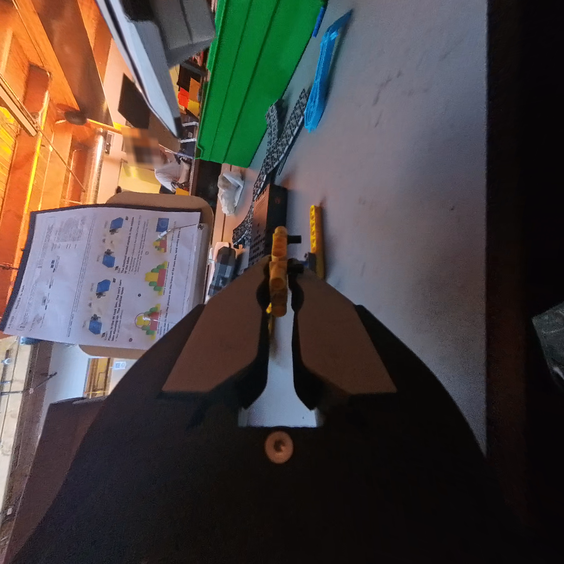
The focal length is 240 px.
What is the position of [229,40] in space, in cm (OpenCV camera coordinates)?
(-6.3, -28.8, 28.2)

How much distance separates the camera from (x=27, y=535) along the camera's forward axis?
390mm

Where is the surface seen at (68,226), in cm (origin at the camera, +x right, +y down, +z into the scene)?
(-47.1, -12.1, 52.1)

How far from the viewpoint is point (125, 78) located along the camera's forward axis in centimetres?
156.5

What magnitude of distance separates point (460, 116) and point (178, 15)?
0.177 meters

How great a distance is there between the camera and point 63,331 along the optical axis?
46.5cm

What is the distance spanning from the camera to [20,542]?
15.04 inches

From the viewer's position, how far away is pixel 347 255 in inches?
7.07

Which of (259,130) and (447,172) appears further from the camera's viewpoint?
(259,130)

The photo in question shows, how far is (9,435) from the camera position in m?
4.445

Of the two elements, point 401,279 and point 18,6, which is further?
point 18,6

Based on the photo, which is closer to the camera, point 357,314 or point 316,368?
point 316,368

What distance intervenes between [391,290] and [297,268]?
0.063m

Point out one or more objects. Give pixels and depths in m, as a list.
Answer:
- grey table (396, 152): 0.151 m
- green bin (253, 76): 0.322 m
- yellow beam (278, 272): 0.111 m
- instruction sheet (103, 274): 0.478 m

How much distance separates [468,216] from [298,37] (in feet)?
1.076

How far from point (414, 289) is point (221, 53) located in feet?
1.192

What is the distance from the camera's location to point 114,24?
0.500 feet

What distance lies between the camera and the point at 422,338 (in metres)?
0.121
